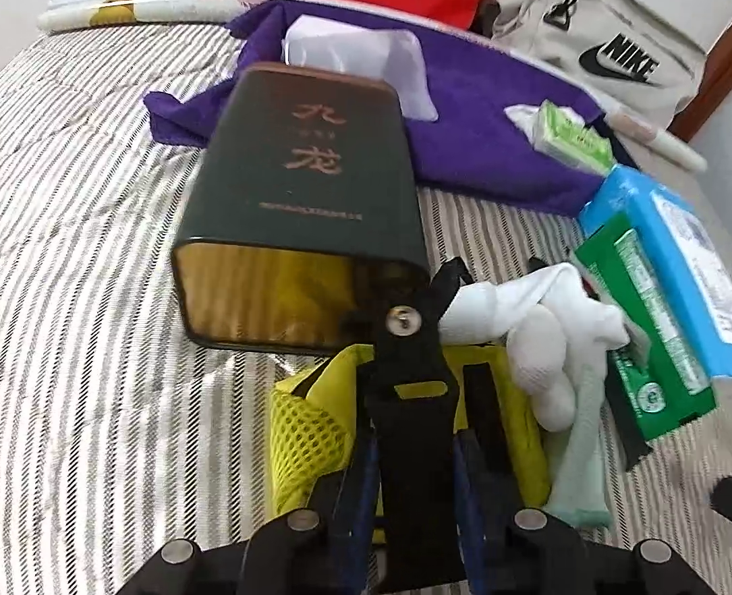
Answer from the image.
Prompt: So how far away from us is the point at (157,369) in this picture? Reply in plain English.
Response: The z-distance from the camera to the point at (157,369) is 144 mm.

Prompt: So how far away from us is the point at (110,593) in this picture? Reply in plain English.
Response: The z-distance from the camera to the point at (110,593) is 93 mm.

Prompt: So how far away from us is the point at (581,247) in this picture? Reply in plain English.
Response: The z-distance from the camera to the point at (581,247) is 231 mm.

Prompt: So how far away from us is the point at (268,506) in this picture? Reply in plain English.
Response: The z-distance from the camera to the point at (268,506) is 127 mm.

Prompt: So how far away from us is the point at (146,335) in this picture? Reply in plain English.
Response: The z-distance from the camera to the point at (146,335) is 150 mm.

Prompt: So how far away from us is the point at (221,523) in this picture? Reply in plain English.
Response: The z-distance from the camera to the point at (221,523) is 120 mm.

